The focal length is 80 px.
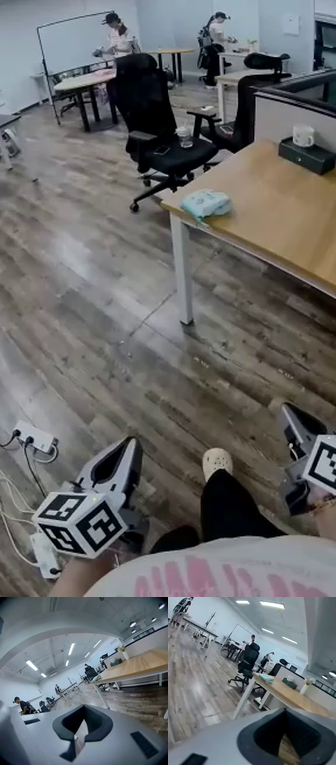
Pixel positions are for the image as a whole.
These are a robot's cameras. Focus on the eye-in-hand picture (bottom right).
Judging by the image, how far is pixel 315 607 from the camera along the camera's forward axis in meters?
0.731

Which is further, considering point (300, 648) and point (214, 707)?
point (300, 648)

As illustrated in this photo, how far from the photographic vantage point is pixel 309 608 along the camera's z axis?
83.5cm

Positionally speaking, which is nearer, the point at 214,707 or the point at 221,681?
the point at 214,707

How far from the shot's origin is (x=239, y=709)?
108.2cm

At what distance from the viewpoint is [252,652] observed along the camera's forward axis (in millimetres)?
2160

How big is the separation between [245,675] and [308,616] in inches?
72.75

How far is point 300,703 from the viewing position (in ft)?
2.285

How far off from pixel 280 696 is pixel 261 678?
26.7 centimetres

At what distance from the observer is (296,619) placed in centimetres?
307.9

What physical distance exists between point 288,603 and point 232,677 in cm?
370.6

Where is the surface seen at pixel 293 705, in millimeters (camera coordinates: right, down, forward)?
(354, 228, 672)

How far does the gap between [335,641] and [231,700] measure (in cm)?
453.9

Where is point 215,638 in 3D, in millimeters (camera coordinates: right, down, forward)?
(-1227, -1252, 2503)

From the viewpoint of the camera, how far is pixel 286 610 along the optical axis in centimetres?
287.3

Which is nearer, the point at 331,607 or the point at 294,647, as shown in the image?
the point at 331,607

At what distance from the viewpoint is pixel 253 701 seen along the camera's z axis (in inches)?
73.25
